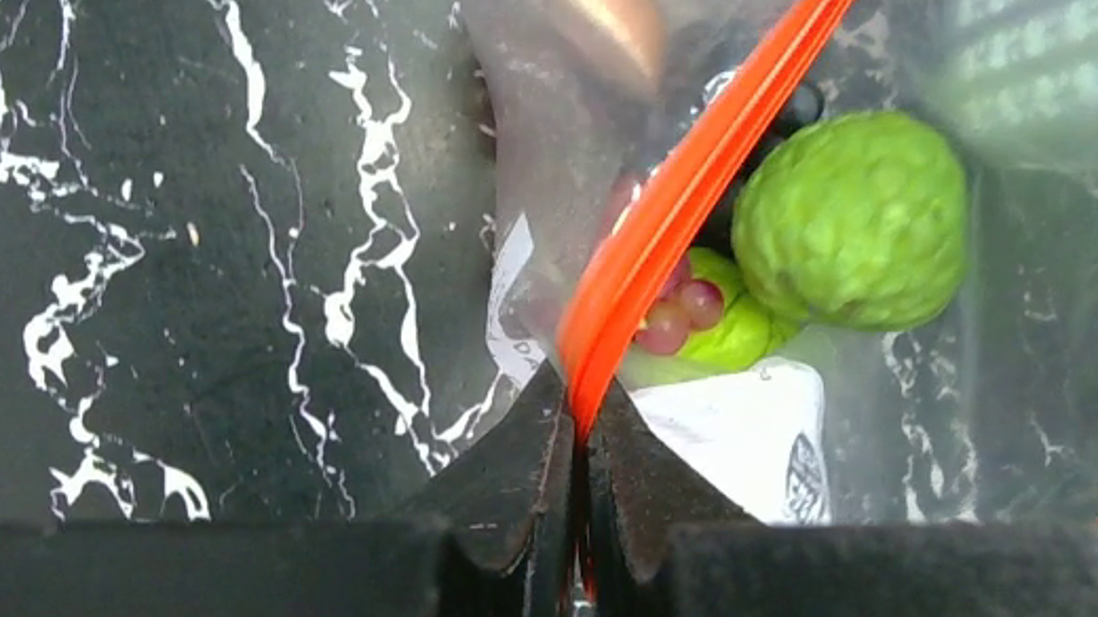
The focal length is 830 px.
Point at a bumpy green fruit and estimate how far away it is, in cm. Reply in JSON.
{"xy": [852, 216], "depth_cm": 23.8}
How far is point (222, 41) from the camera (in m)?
0.316
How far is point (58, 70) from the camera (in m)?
0.304
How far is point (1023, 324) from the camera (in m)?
0.390
